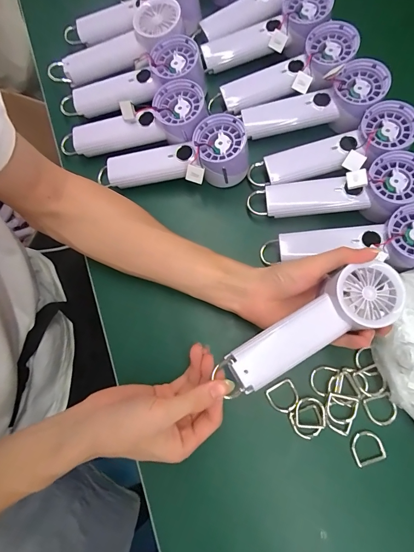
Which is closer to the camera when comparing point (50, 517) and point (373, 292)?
point (373, 292)

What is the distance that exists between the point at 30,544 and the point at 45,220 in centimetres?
45.9

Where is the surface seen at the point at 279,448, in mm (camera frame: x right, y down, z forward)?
(90, 215, 410)

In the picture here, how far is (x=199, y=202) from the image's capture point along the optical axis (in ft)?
1.452

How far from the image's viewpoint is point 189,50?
40.0 cm

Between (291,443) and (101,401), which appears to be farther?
(291,443)

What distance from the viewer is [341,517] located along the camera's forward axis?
14.25 inches

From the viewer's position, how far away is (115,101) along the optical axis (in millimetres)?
428

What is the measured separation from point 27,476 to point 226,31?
0.560 m

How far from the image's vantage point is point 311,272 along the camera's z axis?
12.46 inches

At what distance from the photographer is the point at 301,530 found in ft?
1.185

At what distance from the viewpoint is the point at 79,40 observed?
458 mm

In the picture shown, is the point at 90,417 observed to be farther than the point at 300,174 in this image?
No

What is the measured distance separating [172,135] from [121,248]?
15.6 centimetres

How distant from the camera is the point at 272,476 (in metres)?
0.397

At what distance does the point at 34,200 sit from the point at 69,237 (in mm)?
51

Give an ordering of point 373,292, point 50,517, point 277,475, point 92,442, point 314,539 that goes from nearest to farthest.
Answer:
point 92,442 → point 373,292 → point 314,539 → point 277,475 → point 50,517

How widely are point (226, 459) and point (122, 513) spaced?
43.1 cm

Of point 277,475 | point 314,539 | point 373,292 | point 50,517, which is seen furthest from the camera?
point 50,517

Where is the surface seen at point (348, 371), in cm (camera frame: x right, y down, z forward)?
(15.8, 10.6, 36.7)

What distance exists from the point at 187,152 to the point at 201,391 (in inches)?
10.53

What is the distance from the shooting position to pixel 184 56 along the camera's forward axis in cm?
40.4

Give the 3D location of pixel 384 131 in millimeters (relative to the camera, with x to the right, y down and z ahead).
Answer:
(207, -169, 385)
